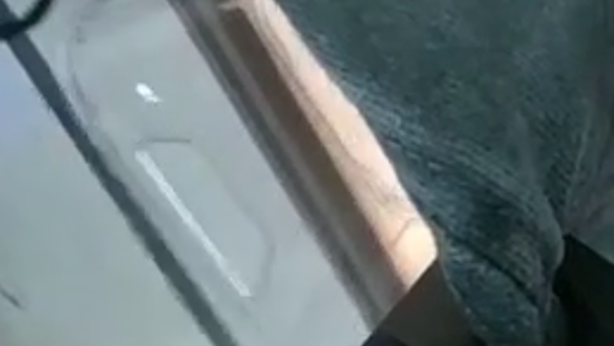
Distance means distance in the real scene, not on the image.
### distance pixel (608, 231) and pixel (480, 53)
3.7 cm.

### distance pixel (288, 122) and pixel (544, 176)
29.1 cm.

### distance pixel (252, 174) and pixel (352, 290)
7.5 cm.

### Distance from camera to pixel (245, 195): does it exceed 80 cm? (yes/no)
No.

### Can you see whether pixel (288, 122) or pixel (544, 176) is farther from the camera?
Pixel (288, 122).

